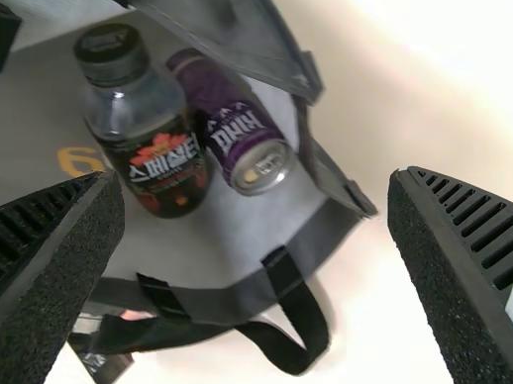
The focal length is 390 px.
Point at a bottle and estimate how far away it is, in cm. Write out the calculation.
Position in the image: (135, 106)
Opposite edges: (101, 145), (183, 93)
Span in pixels = sqrt((183 - 101)**2 + (145 - 93)**2) = 97 px
Real span ~ 6.3 cm
Depth = focal length * real span / span in pixels = 390 * 6.3 / 97 = 25.3 cm
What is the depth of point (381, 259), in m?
0.309
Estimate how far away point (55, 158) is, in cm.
33.6
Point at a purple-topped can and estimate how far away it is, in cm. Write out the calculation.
Position in the image: (247, 143)
Opposite edges: (204, 132), (253, 101)
Span in pixels = sqrt((253 - 204)**2 + (132 - 101)**2) = 58 px
Real span ~ 4.4 cm
Depth = focal length * real span / span in pixels = 390 * 4.4 / 58 = 29.6 cm
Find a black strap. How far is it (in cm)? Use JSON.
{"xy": [171, 331], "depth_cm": 24.5}
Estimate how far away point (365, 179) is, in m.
0.342
